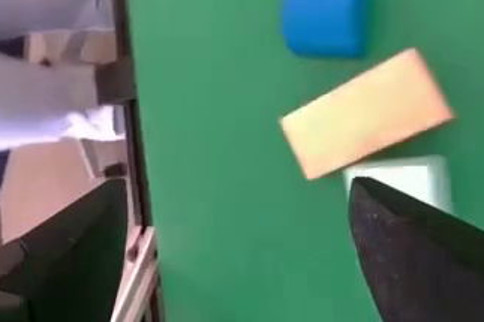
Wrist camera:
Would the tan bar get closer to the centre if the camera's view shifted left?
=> No.
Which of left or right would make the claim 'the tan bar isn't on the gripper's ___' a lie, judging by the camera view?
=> Right.
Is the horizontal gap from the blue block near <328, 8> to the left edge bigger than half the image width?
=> Yes.
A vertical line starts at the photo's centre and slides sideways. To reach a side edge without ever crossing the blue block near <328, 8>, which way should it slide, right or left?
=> Left.
